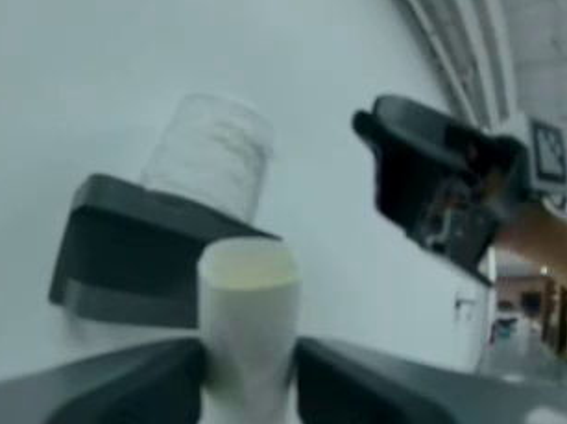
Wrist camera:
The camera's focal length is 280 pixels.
In reality, the roll is 90 millimetres wide.
Between the tube and the holder, the greater distance from the camera belongs to the holder.
Measured point to point, the holder at pixel column 139, row 266 and the tube at pixel column 248, row 347 are 191 millimetres apart.
